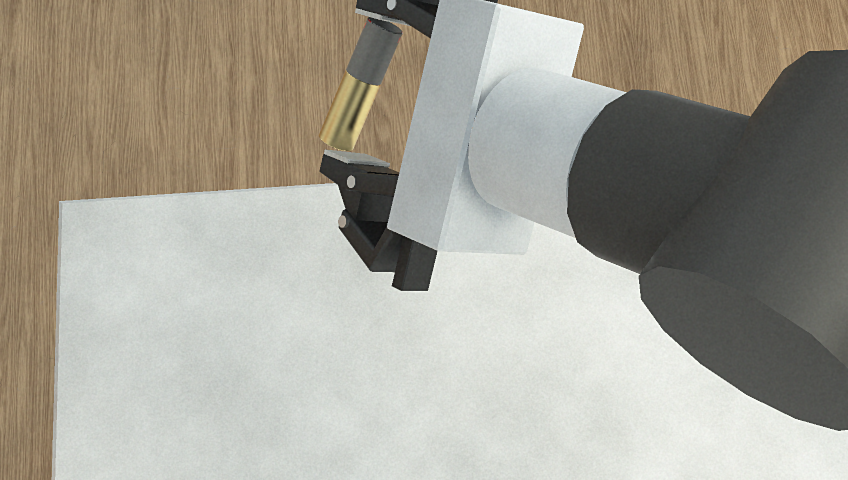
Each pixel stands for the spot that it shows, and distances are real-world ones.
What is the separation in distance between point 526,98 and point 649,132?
0.051 metres

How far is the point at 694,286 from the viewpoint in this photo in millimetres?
341

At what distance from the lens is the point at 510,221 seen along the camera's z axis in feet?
1.499

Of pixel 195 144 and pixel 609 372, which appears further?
pixel 195 144

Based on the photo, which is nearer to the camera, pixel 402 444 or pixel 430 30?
pixel 430 30

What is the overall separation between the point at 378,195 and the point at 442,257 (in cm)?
8.3

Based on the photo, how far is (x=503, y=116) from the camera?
0.419 meters

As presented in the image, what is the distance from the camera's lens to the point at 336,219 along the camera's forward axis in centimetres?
57.1

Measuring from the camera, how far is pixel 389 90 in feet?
4.903

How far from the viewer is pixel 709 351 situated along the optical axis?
0.374m

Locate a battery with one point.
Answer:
(360,84)

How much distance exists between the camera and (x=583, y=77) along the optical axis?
58.91 inches

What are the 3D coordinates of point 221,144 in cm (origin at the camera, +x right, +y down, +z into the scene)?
(-22.4, -10.6, 147.6)

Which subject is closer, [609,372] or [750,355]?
[750,355]

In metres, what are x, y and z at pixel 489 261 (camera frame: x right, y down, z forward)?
(0.028, 0.009, 0.564)

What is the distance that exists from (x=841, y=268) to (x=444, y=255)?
0.846ft

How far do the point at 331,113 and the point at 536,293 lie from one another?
122 millimetres

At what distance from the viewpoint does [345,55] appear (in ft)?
4.953
